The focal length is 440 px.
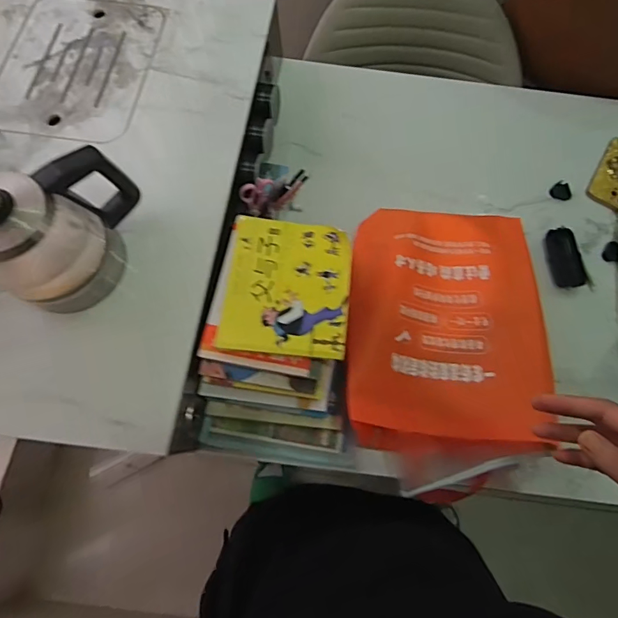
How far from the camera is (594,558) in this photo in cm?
119.0

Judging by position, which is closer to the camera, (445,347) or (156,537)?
(445,347)

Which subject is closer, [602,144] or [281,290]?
[281,290]

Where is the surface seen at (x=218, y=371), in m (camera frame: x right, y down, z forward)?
(-0.124, 0.085, 0.649)

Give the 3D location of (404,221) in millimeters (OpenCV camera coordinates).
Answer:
(168, -153, 748)

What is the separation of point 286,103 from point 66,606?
142.0cm

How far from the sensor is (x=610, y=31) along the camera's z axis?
87.1 centimetres

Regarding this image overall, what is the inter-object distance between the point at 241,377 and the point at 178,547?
3.449ft

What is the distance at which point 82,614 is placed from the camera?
133.7cm

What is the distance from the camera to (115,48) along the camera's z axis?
762mm

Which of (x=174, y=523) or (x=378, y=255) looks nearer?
(x=378, y=255)

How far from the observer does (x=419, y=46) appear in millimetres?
923

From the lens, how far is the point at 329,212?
87.0 centimetres

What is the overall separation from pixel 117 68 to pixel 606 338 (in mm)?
974

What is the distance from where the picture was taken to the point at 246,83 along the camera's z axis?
2.371 feet

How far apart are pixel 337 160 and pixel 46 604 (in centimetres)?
135.8

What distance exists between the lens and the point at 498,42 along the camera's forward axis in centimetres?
87.0

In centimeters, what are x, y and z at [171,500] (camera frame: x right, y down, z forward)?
(-41.0, 57.6, 146.5)

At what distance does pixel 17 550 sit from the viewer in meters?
1.28

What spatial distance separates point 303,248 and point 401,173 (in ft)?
1.02

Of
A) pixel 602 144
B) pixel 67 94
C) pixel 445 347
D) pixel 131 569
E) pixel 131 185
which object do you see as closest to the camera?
pixel 131 185

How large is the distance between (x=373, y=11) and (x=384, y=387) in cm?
79.7

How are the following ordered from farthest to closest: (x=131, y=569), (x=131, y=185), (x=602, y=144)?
(x=131, y=569) → (x=602, y=144) → (x=131, y=185)
